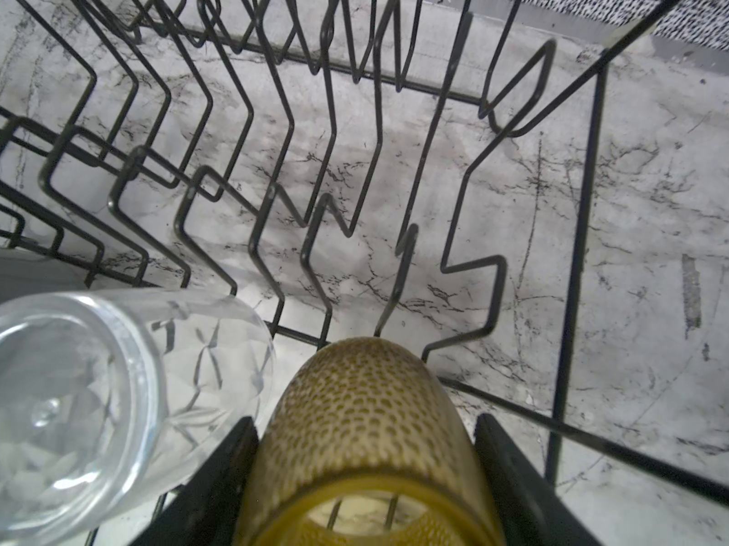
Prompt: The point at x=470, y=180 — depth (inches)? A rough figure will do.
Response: The point at x=470, y=180 sits about 8 inches away.

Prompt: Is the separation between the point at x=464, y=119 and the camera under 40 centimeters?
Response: yes

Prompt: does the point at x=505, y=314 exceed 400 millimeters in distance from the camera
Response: no

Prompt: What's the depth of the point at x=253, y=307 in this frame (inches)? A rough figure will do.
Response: Roughly 7 inches from the viewpoint.

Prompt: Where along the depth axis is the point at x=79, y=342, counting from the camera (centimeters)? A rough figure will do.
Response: It's about 8 centimeters away.

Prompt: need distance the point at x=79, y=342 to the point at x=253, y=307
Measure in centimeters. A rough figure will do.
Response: That's roughly 10 centimeters.

